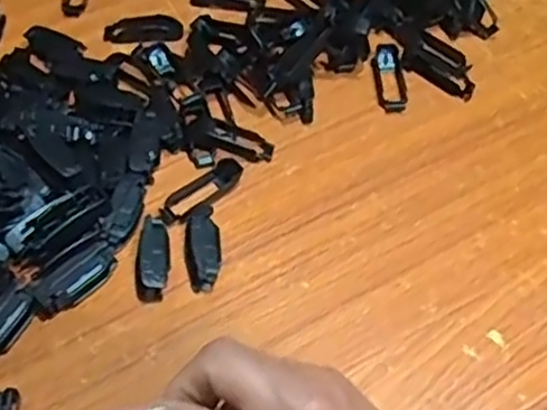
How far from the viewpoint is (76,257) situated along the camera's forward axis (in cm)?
40.7

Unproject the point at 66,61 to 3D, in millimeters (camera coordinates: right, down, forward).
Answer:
(-142, -99, 503)

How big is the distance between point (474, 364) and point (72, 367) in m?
0.213

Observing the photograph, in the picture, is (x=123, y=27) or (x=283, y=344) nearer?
(x=283, y=344)

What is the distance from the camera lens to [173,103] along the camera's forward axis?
486mm

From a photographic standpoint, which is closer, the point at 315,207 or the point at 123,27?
the point at 315,207

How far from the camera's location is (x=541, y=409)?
0.372 metres

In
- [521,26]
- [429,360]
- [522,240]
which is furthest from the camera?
[521,26]

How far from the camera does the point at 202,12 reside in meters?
0.549

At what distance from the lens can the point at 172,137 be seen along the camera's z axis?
465 mm

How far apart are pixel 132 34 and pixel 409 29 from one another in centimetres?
20.0

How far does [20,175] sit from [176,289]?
11.9 centimetres

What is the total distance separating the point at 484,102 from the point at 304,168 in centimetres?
13.7

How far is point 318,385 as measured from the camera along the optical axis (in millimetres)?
285

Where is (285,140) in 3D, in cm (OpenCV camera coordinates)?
(0.8, -4.2, 48.1)

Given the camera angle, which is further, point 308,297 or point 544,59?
point 544,59

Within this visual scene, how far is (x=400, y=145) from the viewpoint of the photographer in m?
0.475

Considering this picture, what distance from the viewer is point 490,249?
42.9 centimetres

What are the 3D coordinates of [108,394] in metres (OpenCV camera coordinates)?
(-0.086, 0.098, 0.380)

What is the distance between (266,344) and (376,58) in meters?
0.229

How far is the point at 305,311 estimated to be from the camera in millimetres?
408

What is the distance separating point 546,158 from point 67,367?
319 millimetres

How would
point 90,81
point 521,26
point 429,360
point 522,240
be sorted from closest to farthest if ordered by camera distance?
point 429,360
point 522,240
point 90,81
point 521,26
